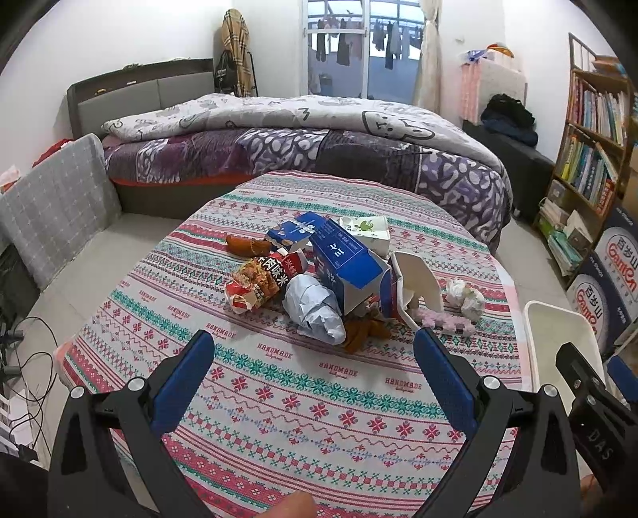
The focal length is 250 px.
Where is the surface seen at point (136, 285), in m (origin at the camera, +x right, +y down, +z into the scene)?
(-0.278, 0.034, 0.310)

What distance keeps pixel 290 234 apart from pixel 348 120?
466mm

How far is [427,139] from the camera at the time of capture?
564 mm

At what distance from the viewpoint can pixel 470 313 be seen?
0.856ft

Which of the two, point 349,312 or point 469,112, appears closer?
point 349,312

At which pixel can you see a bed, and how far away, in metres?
[299,140], 0.621 metres

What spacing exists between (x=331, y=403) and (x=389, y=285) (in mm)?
125

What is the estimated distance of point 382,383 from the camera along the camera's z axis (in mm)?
222

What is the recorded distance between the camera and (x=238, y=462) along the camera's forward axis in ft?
0.520

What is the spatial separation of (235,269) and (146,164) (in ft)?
2.771

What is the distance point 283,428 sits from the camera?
0.187 meters

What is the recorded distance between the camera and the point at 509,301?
0.295m

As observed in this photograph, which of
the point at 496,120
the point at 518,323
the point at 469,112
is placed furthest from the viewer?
the point at 469,112

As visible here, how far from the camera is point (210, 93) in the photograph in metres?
1.801

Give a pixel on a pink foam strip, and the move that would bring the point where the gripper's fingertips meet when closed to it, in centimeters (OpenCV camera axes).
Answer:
(443, 321), offset (15.8, 3.5, 13.4)

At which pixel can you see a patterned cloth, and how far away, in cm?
(299, 399), 21.1 cm

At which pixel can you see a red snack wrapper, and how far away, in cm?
[259,283], 26.5 cm

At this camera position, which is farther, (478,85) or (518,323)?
(478,85)

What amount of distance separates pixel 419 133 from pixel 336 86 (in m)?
2.225

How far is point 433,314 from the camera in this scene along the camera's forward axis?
10.85 inches

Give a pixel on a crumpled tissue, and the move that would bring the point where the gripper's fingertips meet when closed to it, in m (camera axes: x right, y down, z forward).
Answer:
[470,297], offset (0.196, 0.007, 0.130)

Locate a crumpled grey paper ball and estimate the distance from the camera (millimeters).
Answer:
(315,307), 234 millimeters

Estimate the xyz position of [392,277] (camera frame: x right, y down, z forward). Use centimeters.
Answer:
(7.0, 1.3, 21.4)
